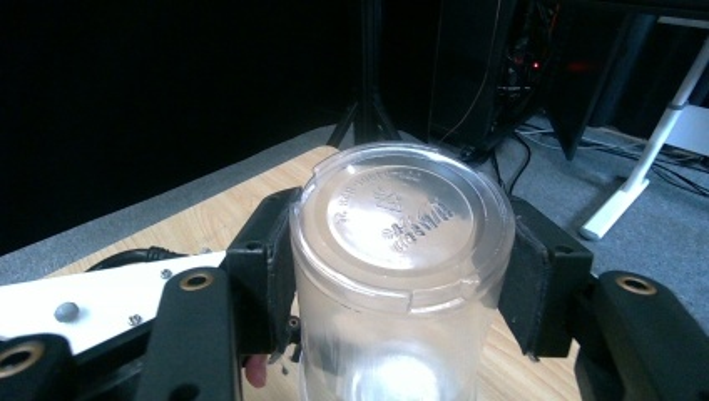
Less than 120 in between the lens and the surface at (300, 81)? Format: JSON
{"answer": true}
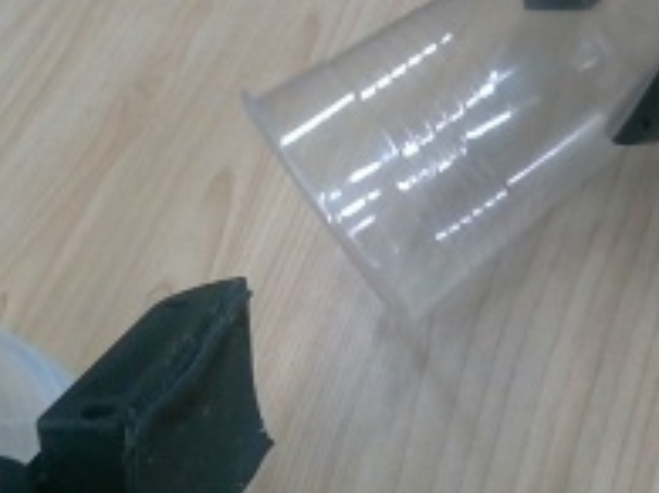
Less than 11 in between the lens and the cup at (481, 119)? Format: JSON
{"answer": true}
